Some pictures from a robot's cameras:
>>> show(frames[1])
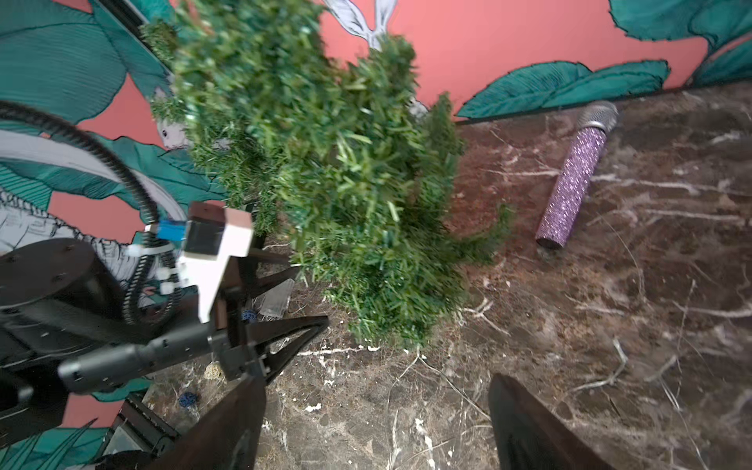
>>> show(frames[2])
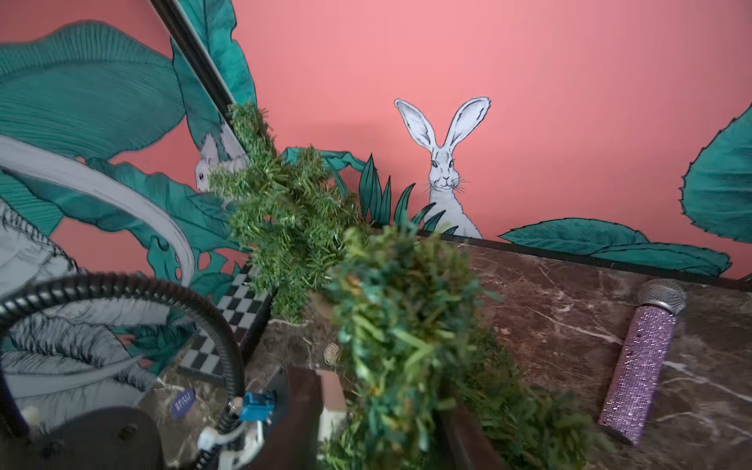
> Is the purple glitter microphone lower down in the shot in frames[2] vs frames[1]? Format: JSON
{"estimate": "yes"}
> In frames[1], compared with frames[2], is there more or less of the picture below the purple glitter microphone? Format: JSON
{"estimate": "more"}
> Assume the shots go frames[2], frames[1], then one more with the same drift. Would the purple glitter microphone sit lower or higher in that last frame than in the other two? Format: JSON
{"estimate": "higher"}
